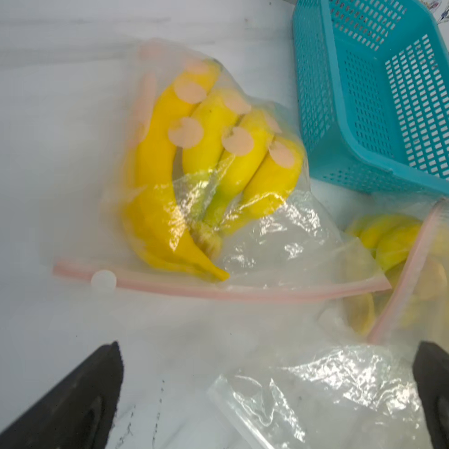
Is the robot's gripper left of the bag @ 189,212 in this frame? No
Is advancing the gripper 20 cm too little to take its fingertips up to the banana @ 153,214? No
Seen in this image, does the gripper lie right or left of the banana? Right
